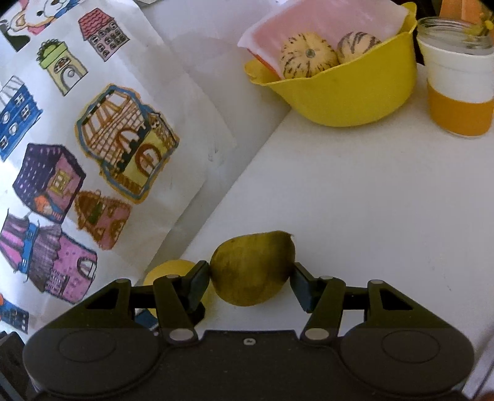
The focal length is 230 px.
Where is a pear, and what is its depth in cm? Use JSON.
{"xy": [252, 267], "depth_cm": 12.0}
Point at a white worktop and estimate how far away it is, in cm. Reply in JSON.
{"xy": [354, 200], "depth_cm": 18.1}
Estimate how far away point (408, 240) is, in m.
0.138
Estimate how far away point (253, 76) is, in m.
0.236
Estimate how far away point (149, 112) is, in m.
0.192
